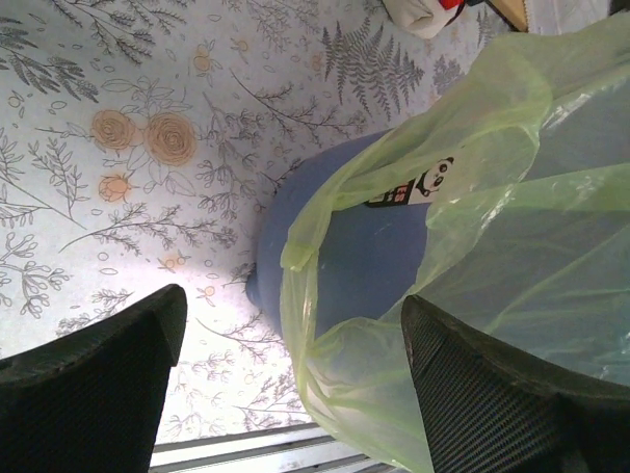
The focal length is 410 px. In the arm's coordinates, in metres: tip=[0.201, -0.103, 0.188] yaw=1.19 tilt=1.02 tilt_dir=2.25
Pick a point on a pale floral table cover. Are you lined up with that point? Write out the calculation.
Pale floral table cover: pixel (136, 129)
Going straight down, the gripper lands at: (138, 261)
Gap right in the picture ≈ -0.002 m
Gap up in the picture ≈ 0.094 m
Picture right, in the arm's axes = (cos(yaw), sin(yaw)) = (cos(1.19), sin(1.19)) = (0.372, 0.928)
Picture up, in the arm's axes = (-sin(yaw), cos(yaw)) = (-0.928, 0.372)
Move = gap right × picture right + gap up × picture up = -0.002 × (0.372, 0.928) + 0.094 × (-0.928, 0.372) = (-0.088, 0.033) m
New position = tip + move = (0.201, -0.103) + (-0.088, 0.033) = (0.113, -0.070) m
Length of the move = √((-0.088)² + 0.033²) = 0.094 m
Lined up (within 0.02 m)? 0.094 ≥ 0.02, so no
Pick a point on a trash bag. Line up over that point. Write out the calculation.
Trash bag: pixel (527, 260)
Going straight down, the gripper lands at: (138, 261)
Gap right in the picture ≈ 0.078 m
Gap up in the picture ≈ 0.016 m
Picture right, in the arm's axes = (cos(yaw), sin(yaw)) = (cos(1.19), sin(1.19)) = (0.372, 0.928)
Picture up, in the arm's axes = (-sin(yaw), cos(yaw)) = (-0.928, 0.372)
Move = gap right × picture right + gap up × picture up = 0.078 × (0.372, 0.928) + 0.016 × (-0.928, 0.372) = (0.014, 0.078) m
New position = tip + move = (0.201, -0.103) + (0.014, 0.078) = (0.215, -0.025) m
Length of the move = √(0.014² + 0.078²) = 0.079 m
Lined up before moving (within 0.02 m)? 0.079 ≥ 0.02, so no
